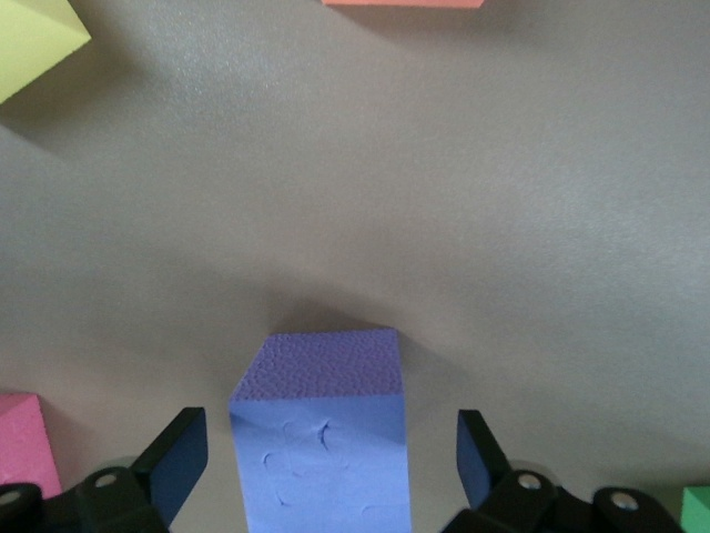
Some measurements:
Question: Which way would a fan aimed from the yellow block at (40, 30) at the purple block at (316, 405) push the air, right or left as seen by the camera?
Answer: right

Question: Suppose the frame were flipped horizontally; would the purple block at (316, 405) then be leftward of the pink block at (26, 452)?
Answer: yes

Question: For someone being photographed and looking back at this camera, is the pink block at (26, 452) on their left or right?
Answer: right

